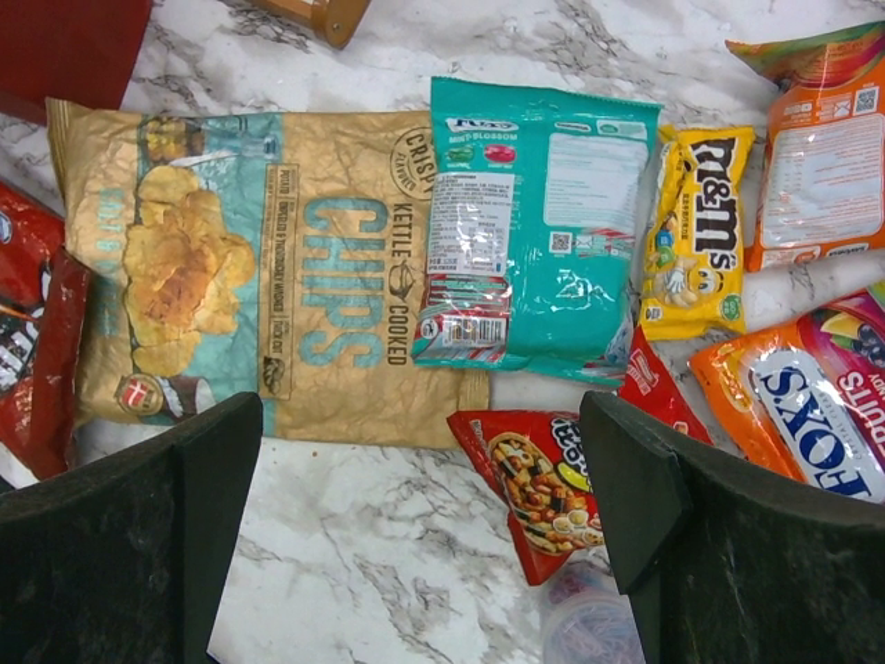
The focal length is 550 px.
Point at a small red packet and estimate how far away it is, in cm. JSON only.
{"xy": [650, 388], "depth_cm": 27.5}
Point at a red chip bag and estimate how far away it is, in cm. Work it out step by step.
Position in the image: (527, 453)
Edges: (508, 411), (577, 548)
Apparent size = sqrt((577 - 508)^2 + (548 - 411)^2) = 153 px
True size: about 8.3 cm
Depth = focal length * true size / apparent size = 550 * 8.3 / 153 = 29.8 cm
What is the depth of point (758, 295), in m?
0.320
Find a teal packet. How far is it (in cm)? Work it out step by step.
Position in the image: (535, 187)
Edges: (517, 368), (547, 89)
Apparent size = sqrt((547 - 517)^2 + (368 - 89)^2) = 281 px
True size: about 16.6 cm
Depth = focal length * true size / apparent size = 550 * 16.6 / 281 = 32.5 cm
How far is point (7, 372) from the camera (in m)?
0.360
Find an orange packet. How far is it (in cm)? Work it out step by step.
Position in the image: (822, 183)
Edges: (806, 39), (824, 256)
Apparent size = sqrt((824 - 806)^2 + (256 - 39)^2) = 218 px
True size: about 11.2 cm
Depth = focal length * true size / apparent size = 550 * 11.2 / 218 = 28.3 cm
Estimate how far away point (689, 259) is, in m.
0.304
